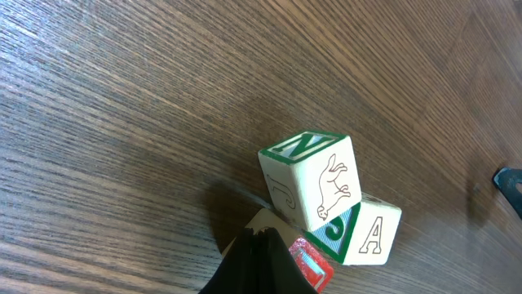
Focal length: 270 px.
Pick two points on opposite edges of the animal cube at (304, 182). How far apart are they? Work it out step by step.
True size: about 3.9 cm
Edge pixels: (270, 193), (356, 166)
Size in the image = sqrt((356 - 270)^2 + (193 - 166)^2) = 90 px
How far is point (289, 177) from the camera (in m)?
0.10
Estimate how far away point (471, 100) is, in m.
0.19
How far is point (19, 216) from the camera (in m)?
0.09
